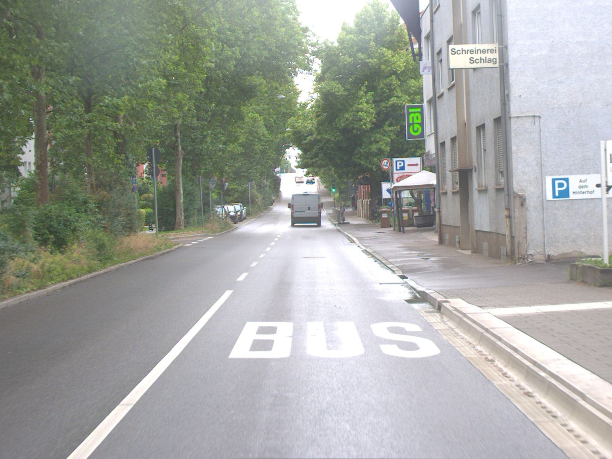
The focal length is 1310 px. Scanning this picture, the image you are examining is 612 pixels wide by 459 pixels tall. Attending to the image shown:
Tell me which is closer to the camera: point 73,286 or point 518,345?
point 518,345

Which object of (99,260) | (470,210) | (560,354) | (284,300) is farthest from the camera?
(470,210)

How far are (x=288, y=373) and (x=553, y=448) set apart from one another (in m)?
3.99

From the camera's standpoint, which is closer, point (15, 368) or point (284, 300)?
point (15, 368)

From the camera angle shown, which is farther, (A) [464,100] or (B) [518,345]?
(A) [464,100]

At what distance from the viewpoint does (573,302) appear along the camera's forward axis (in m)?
17.1

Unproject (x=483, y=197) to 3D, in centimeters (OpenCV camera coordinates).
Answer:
(466, -84, 3443)

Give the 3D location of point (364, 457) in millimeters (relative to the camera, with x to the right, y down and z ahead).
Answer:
(356, 1378, 7981)

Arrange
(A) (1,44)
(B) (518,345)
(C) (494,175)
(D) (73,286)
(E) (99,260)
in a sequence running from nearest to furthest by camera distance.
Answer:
1. (B) (518,345)
2. (D) (73,286)
3. (A) (1,44)
4. (E) (99,260)
5. (C) (494,175)

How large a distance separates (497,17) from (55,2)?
35.0ft

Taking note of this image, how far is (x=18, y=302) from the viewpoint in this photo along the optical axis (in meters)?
20.4

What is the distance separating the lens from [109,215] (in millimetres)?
36989

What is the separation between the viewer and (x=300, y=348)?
13868 millimetres

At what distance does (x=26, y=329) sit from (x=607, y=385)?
8819mm

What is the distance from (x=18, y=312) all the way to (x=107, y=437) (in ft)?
35.2

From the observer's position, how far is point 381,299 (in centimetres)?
2056

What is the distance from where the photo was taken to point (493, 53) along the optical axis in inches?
1091

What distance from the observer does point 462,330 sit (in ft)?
51.8

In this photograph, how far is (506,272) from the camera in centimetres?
2511

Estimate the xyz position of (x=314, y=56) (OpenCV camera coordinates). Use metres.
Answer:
(0.49, -10.27, 78.03)

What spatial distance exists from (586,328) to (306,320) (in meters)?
4.91

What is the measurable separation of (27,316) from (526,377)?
918 centimetres

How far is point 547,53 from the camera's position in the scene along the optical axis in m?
27.5
